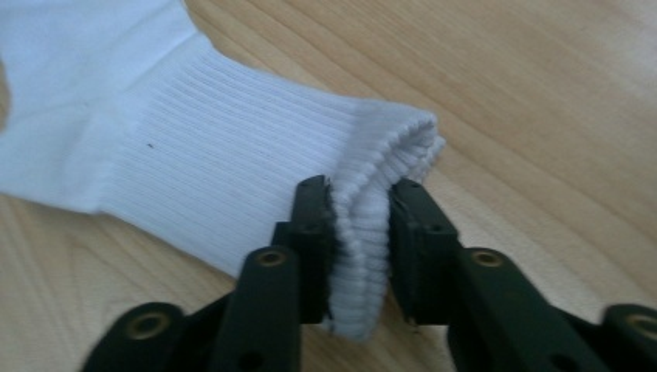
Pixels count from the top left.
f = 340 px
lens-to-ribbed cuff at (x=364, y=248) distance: 88 mm.
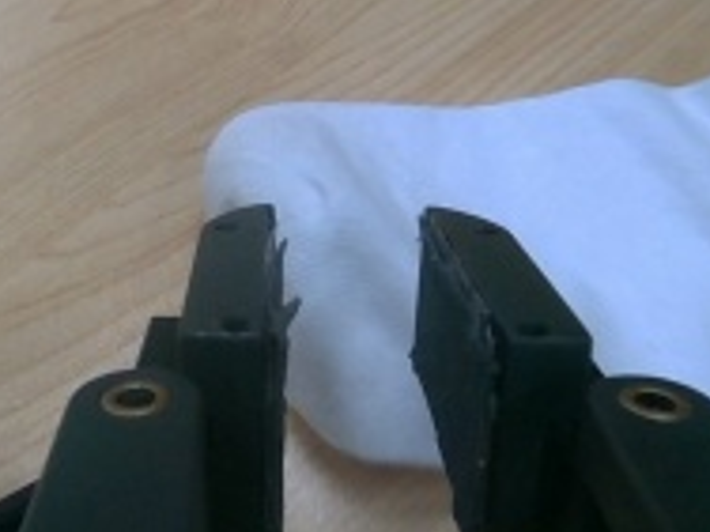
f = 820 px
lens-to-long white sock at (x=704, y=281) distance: 169 mm.
